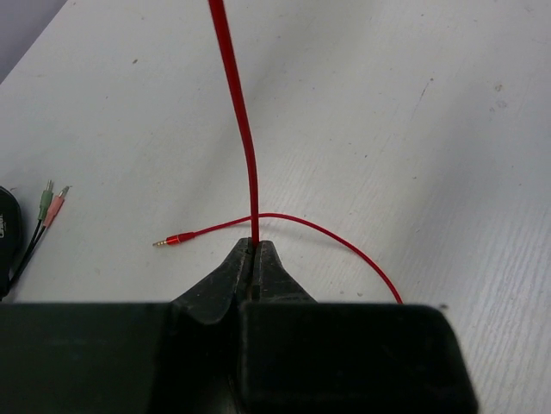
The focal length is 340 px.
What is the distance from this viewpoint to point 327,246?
25.3cm

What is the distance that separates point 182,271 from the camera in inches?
11.13

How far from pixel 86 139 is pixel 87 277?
163mm

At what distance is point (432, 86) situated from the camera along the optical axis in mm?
274

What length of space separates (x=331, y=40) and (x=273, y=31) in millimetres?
67

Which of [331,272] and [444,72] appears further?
[444,72]

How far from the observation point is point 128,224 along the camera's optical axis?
1.042 feet

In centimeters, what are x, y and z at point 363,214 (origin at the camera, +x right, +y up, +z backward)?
(7.1, -0.3, -25.3)

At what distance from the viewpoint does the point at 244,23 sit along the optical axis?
0.370 m

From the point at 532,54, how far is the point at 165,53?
357 mm

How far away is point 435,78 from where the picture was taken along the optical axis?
0.276m

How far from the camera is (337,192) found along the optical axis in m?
0.266

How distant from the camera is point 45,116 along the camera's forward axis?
42.1 centimetres

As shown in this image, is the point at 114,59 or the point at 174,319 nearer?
the point at 174,319

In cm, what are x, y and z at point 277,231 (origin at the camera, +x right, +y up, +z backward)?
(0.7, -1.7, -27.0)

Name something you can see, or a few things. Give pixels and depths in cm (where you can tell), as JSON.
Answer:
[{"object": "plug", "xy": [176, 239], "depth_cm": 29.3}, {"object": "table", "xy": [448, 129], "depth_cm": 25.7}, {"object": "thin red cable", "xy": [244, 129]}]

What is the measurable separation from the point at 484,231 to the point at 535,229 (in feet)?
0.096

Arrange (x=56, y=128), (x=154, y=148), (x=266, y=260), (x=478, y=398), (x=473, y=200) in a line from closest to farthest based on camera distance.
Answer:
(x=266, y=260) < (x=478, y=398) < (x=473, y=200) < (x=154, y=148) < (x=56, y=128)
